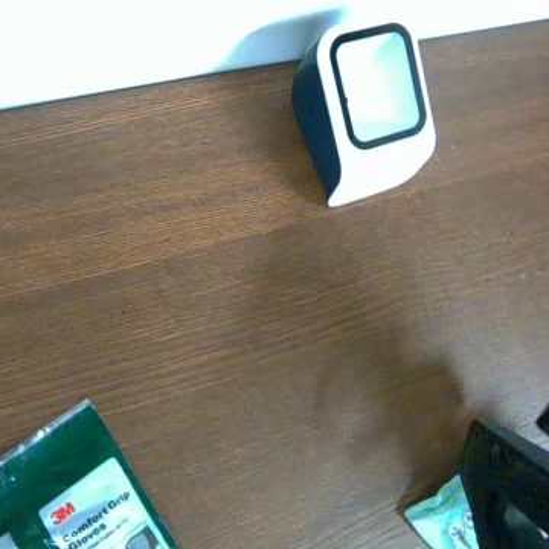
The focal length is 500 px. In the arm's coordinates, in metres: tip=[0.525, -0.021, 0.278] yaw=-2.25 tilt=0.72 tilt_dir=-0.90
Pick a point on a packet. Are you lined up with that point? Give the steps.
Packet: pixel (58, 497)
Going straight down, the gripper lands at: (148, 409)
Error right in the picture ≈ -0.059 m
Error up in the picture ≈ -0.059 m
Picture right, in the arm's axes = (cos(yaw), sin(yaw)) = (cos(-2.25), sin(-2.25)) = (-0.628, -0.778)
Picture up, in the arm's axes = (-sin(yaw), cos(yaw)) = (0.778, -0.628)
Move = error right × picture right + error up × picture up = -0.059 × (-0.628, -0.778) + (-0.059) × (0.778, -0.628) = (-0.009, 0.083) m
Goal = tip + move = (0.525, -0.021) + (-0.009, 0.083) = (0.516, 0.062) m
Distance to move = √((-0.009)² + 0.083²) = 0.083 m
Lined up (within 0.02 m)? 0.083 ≥ 0.02, so no
